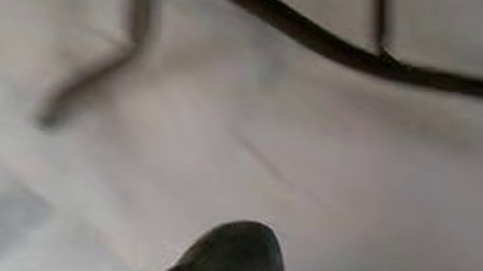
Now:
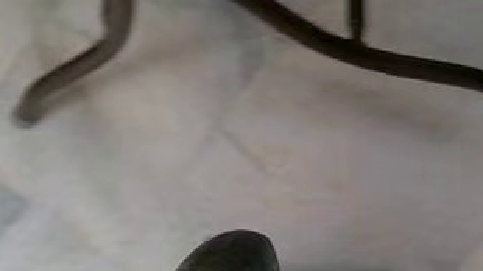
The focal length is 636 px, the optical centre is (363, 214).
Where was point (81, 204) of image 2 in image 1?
[102, 210]
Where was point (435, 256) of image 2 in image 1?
out of view
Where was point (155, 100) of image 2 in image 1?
[176, 106]
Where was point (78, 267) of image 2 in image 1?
out of view
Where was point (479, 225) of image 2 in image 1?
out of view
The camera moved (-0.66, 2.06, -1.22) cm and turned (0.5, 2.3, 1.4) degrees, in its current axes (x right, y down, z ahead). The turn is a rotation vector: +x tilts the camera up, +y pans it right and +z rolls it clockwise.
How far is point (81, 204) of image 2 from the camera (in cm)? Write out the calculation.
Same point in image 1: (102, 210)
Lens distortion: small
With the camera's turn undone = (102, 210) rotated by (-0.5, -2.3, -1.4) degrees = (72, 222)
Shift in y = 222 − 204 = 18 px
Pixels from centre = 222 − 214 = 8 px
Depth = (focal length × move down − pixels from centre × move ahead) / shift = (636 × 2.06 − 8 × (-1.22)) / 18 = (1310.16 − (-9.76)) / 18 = 1319.92 / 18 = 73.3 cm
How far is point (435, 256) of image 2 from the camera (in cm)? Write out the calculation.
Same point in image 1: out of view, so can't triangulate
Depth ≈ 66.7 cm
